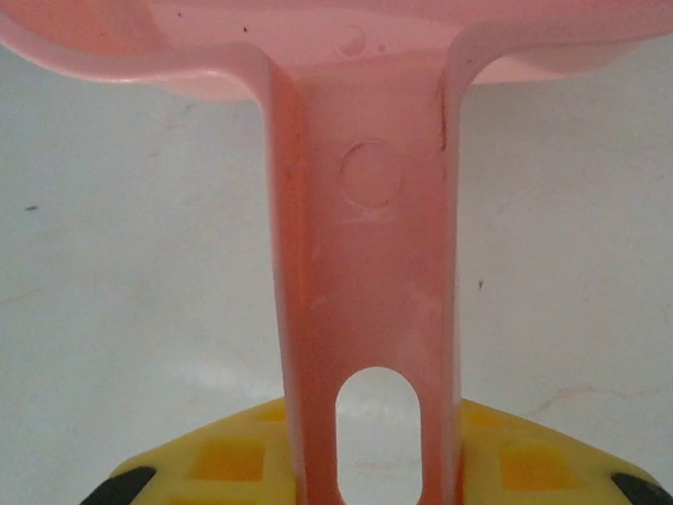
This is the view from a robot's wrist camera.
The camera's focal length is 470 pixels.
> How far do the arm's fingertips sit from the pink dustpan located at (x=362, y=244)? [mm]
about 41 mm
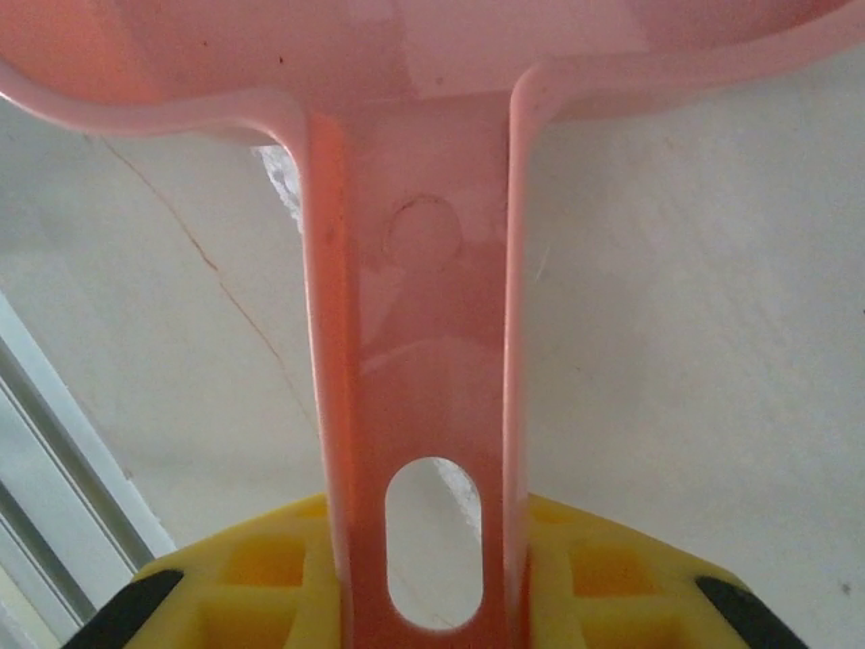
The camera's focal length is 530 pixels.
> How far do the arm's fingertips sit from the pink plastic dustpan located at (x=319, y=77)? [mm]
about 83 mm
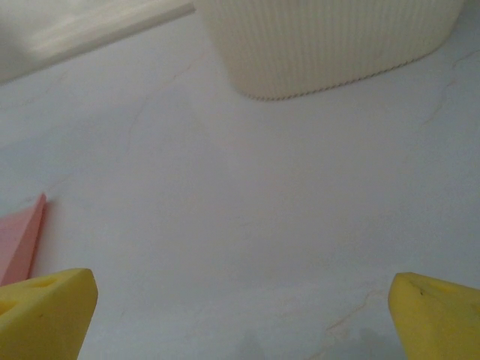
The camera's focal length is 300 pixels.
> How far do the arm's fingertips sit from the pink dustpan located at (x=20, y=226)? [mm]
about 253 mm
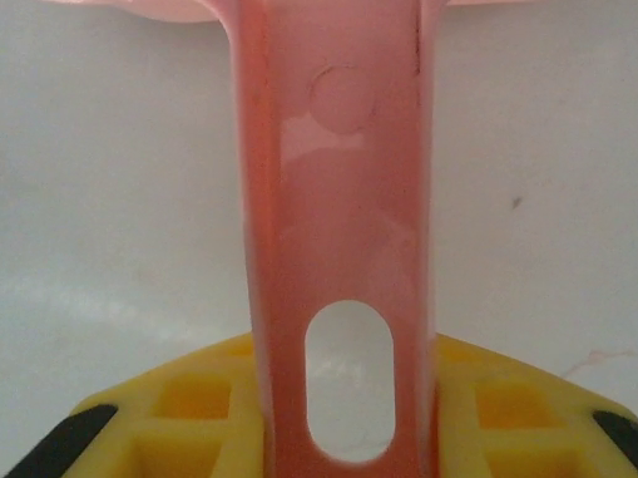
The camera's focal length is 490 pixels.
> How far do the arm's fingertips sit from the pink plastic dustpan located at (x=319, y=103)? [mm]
about 50 mm
